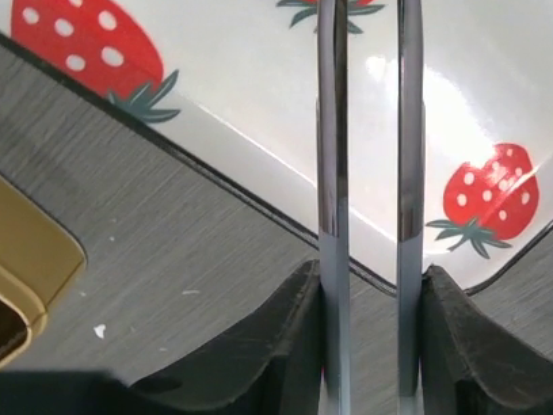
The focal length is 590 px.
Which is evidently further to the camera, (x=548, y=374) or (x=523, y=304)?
(x=523, y=304)

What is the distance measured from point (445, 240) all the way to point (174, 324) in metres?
0.165

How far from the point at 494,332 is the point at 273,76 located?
197mm

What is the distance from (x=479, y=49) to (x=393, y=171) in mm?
70

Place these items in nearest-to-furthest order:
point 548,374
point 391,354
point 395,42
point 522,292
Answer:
point 548,374, point 395,42, point 522,292, point 391,354

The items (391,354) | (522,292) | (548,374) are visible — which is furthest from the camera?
(391,354)

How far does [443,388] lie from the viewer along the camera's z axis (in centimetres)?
8.2

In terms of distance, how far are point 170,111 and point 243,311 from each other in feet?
0.408

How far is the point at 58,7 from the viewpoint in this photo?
0.884 ft

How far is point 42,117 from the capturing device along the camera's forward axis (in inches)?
11.90

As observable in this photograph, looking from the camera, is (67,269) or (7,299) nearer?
(7,299)

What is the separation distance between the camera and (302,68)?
265 mm

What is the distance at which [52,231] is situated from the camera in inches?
12.84

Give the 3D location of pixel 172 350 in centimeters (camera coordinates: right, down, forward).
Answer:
(-6.0, 8.6, 36.7)

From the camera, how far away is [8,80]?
0.970 feet

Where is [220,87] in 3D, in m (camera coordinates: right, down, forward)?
(-0.024, -0.055, 0.276)

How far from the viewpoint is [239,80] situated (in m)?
0.273

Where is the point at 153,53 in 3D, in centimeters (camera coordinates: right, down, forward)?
(-5.3, -6.8, 27.3)

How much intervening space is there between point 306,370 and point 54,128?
0.781ft

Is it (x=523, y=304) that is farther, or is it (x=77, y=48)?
(x=523, y=304)

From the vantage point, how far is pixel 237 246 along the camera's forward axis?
32.2cm

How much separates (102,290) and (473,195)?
21.3cm

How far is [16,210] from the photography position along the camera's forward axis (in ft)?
1.038
